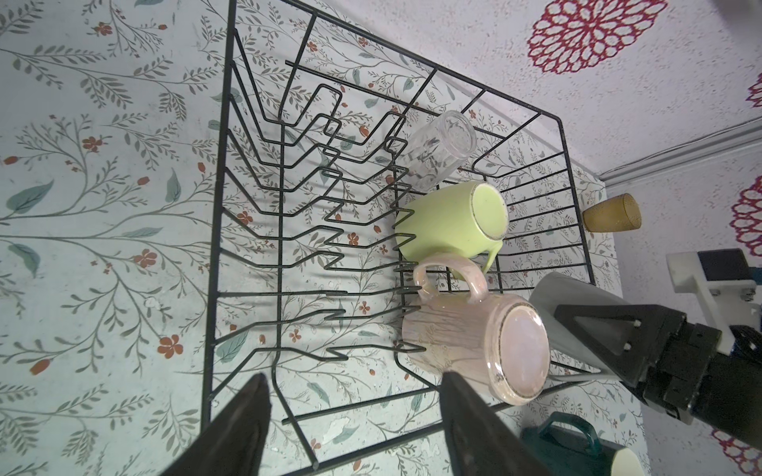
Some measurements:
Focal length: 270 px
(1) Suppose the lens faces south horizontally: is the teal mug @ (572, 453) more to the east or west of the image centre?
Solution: west
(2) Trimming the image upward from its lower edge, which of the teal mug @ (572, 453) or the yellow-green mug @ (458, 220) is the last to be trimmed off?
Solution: the yellow-green mug
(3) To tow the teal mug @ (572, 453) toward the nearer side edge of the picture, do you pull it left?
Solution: no
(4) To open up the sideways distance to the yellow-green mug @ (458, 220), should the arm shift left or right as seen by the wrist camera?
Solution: left
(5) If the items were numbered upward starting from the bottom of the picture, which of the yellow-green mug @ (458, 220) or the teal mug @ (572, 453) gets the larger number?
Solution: the yellow-green mug
